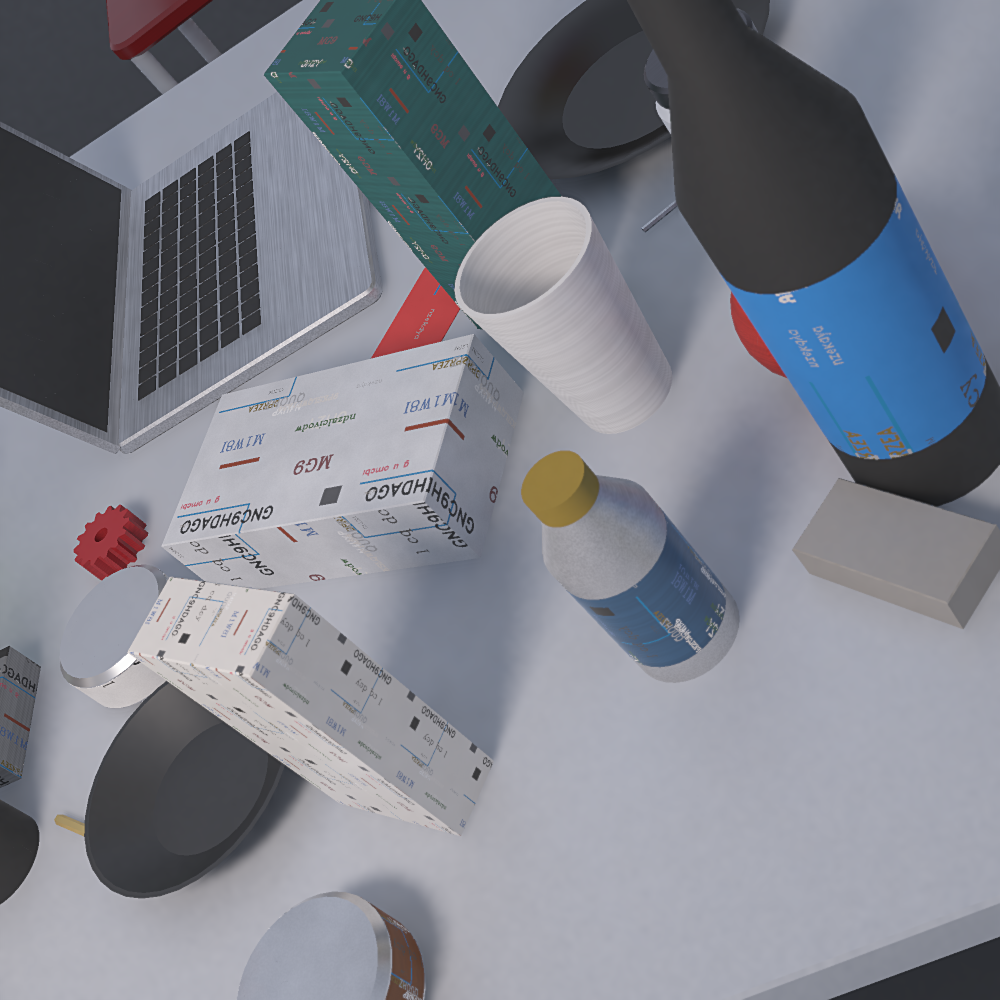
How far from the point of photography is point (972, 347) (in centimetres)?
61.5

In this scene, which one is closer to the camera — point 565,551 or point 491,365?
point 565,551

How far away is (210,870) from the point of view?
2.398ft

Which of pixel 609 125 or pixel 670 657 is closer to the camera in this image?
pixel 670 657

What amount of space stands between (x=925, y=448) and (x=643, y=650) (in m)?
0.15

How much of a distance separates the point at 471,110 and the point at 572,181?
173 mm

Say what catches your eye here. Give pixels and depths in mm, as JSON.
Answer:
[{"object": "laptop", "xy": [172, 275], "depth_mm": 1141}, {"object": "plate", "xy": [173, 796], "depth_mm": 808}]

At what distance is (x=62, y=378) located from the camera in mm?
1048

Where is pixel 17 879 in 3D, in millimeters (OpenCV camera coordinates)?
(-275, 216, 839)

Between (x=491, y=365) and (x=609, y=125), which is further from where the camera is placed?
(x=609, y=125)

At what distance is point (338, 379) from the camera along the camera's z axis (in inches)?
33.82

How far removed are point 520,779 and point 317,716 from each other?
4.75 inches

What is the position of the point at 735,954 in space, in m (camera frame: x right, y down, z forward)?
(0.093, 0.180, 0.582)

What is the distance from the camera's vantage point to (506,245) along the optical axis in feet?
2.51

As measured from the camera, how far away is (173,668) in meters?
0.63

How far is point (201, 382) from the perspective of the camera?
40.47 inches

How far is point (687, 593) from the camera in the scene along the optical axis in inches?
25.12

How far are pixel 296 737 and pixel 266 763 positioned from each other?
14.3 centimetres
